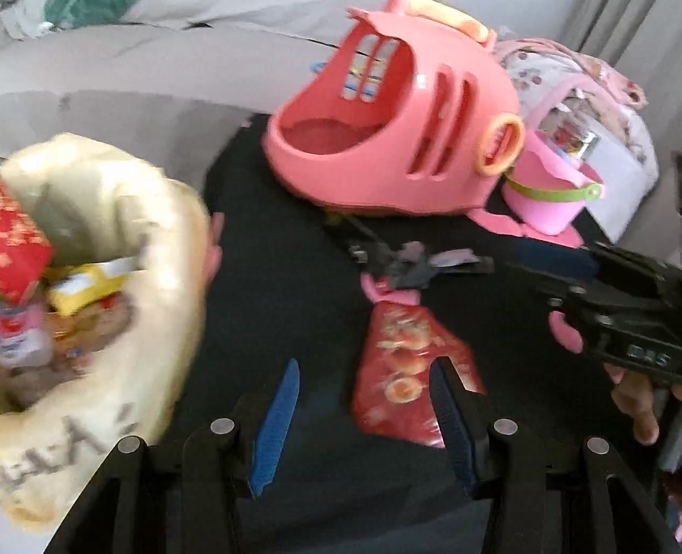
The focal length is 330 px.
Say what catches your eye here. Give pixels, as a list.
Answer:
- cream bag (40, 458)

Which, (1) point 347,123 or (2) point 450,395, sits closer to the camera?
(2) point 450,395

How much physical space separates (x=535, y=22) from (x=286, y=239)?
144.4 centimetres

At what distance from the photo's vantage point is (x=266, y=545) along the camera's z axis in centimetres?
10.3

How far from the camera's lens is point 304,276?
0.204 meters

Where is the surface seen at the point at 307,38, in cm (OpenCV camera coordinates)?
(-12.4, -77.4, 85.9)

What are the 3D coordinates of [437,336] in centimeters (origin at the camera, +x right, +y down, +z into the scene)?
(5.4, 3.4, 17.8)

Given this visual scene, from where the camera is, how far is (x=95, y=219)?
0.584 ft

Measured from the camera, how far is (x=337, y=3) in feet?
2.560

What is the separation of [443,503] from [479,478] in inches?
3.82

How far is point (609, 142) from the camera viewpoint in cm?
46.6

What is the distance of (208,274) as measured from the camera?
0.187m

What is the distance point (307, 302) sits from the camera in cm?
19.2

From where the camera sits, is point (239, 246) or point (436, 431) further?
point (239, 246)

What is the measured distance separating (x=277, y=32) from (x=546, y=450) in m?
1.171

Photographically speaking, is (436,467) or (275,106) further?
(275,106)

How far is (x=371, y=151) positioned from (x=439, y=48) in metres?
0.087

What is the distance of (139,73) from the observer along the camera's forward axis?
50.4cm
